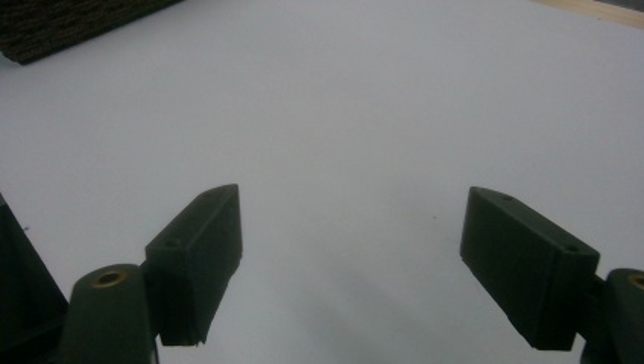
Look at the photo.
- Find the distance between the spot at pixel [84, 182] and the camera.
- 23.3 cm
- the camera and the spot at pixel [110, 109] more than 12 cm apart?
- yes
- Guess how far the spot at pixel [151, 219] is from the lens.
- 21.2 cm
